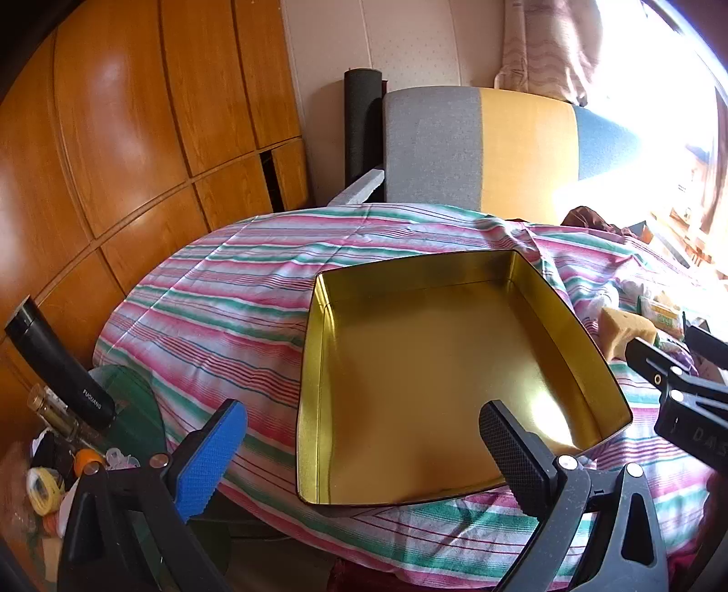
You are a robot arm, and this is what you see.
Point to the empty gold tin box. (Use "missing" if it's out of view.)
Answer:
410,378
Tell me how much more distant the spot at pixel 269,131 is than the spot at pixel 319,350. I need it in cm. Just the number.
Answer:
68.3
